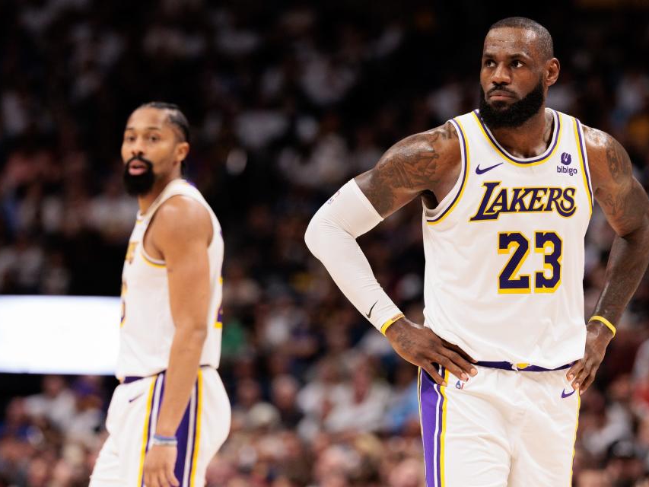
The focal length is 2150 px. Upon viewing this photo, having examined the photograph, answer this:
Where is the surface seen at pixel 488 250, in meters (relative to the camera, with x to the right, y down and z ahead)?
(0.75, 0.03, 9.77)

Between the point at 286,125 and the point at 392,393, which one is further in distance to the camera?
the point at 286,125

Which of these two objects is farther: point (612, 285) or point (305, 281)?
point (305, 281)

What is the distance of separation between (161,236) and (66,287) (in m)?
20.9

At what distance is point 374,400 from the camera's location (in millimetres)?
25236

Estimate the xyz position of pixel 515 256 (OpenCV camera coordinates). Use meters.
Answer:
(0.87, 0.06, 9.76)

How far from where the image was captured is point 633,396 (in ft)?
72.8

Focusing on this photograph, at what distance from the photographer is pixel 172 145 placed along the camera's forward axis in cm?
1203

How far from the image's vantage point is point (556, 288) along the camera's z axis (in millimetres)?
9862

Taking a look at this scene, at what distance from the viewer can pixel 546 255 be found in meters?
9.83

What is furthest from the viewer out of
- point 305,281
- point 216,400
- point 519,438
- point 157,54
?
point 157,54

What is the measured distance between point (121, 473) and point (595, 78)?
21640mm

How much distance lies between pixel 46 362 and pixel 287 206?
4469 mm

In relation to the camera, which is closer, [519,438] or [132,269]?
[519,438]

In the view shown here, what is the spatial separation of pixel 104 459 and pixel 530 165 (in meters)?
2.87

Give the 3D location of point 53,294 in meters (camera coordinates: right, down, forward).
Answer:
(-4.03, 0.76, 31.94)

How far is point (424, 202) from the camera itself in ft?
33.7

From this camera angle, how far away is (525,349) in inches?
384

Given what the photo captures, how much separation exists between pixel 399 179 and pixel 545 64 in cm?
88

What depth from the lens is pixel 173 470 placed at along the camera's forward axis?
10.9m

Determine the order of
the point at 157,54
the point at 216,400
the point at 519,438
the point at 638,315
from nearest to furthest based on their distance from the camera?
1. the point at 519,438
2. the point at 216,400
3. the point at 638,315
4. the point at 157,54

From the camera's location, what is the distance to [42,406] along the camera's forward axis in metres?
29.8

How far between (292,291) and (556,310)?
2108cm
